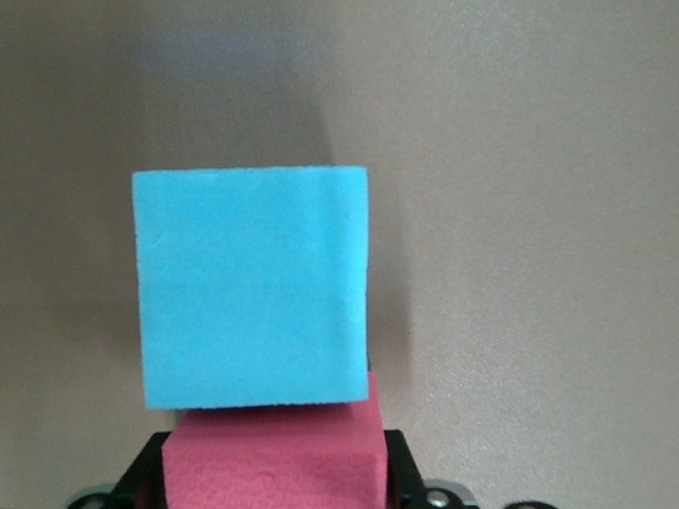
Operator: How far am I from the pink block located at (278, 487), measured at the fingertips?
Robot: Close to 41 millimetres.
